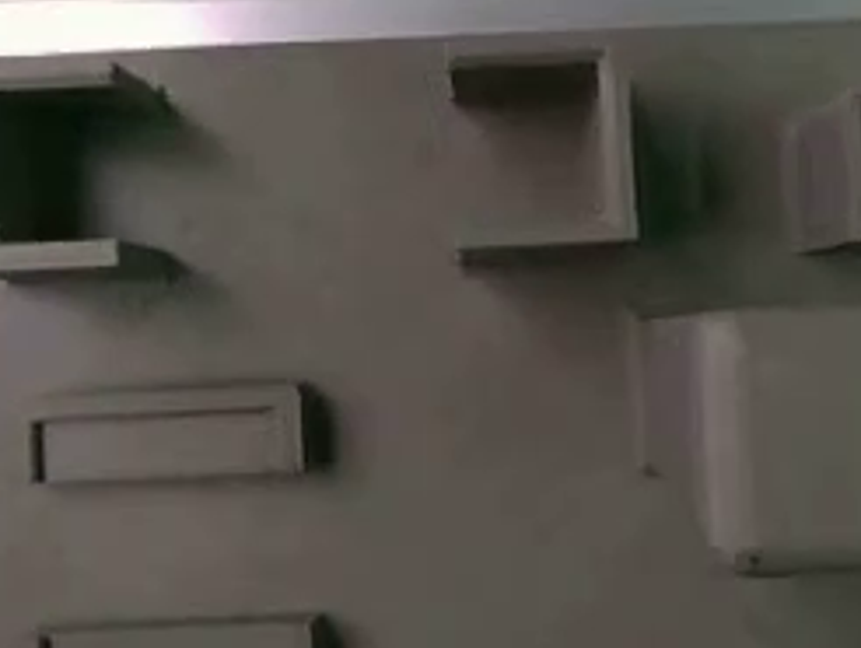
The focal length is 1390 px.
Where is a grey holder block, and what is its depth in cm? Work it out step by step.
Pixel: (15, 124)
Edges: (57, 61), (57, 274)
Span in the image = 274 - 61 = 213 px
Actual span ≈ 3.8 cm
Depth = focal length × actual span / span in the image = 1390 × 3.8 / 213 = 24.8 cm
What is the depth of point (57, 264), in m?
0.247
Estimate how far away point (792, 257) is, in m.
0.289
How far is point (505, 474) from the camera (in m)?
0.286
